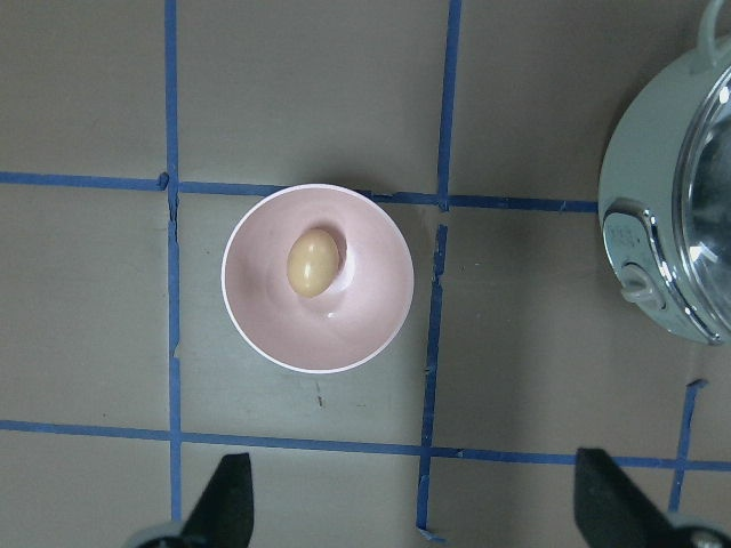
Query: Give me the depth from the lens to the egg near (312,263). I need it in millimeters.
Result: 432 mm.
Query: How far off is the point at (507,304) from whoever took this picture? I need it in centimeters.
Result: 47.4 cm.
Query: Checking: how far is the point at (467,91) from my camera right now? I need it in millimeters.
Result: 444 mm.
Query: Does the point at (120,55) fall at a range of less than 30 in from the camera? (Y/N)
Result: Y.
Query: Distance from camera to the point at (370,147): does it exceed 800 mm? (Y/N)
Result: N.
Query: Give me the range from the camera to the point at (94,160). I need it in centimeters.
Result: 46.1 cm.
